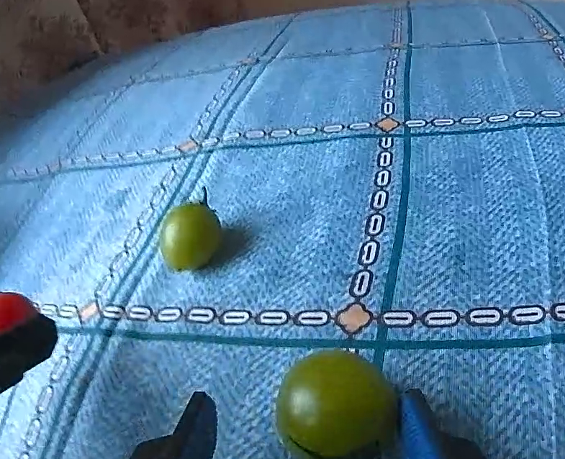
Query: How far is point x=155, y=176 located from point x=77, y=311? Use mm. Answer in JSON.
Result: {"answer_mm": 103}
Query: How far is the green tomato near x=336, y=407 located from point x=496, y=102? Use mm. Answer in JSON.
Result: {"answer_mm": 210}
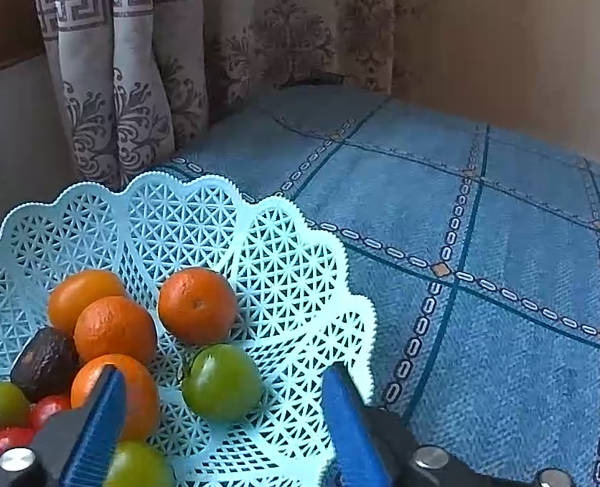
Query: How far is the green tomato near x=136, y=476 located from the dark wrinkled fruit near x=43, y=358? Use mm. Answer in JSON.
Result: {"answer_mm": 75}
Query: How far is the light-blue lattice basket near x=28, y=232 located from point x=308, y=24? Use mm. Answer in JSON.
Result: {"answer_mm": 459}
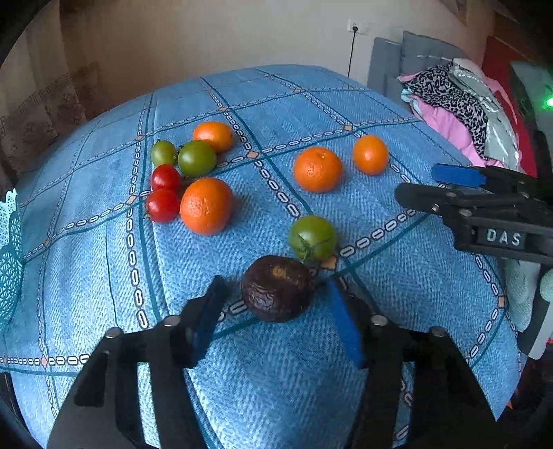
Query: How far is the smaller orange near x=213, y=135 located from the green tomato near x=311, y=237? Use mm. Answer in JSON.
Result: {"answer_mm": 136}
Query: How far is point x=297, y=297 located from the dark brown fruit near x=276, y=288? Use mm. Answer in JSON.
Result: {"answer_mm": 11}
